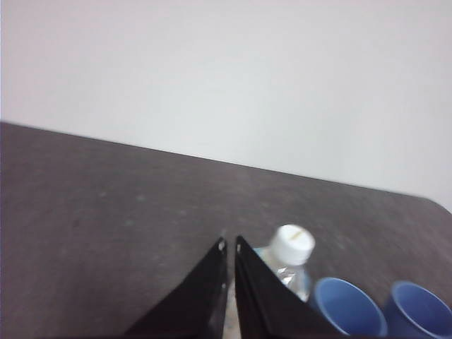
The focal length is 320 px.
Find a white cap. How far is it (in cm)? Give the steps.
Pixel: (292, 244)
Endpoints: (282, 263), (301, 227)
Span in the image = √((301 − 282)² + (263 − 227)²) = 41 px
Actual span ≈ 3.4 cm
Distance from the camera = focal length × actual span / span in the image = 320 × 3.4 / 41 = 26.5 cm
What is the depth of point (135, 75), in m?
0.645
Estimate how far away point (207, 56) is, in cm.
65.6
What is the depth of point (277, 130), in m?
0.787
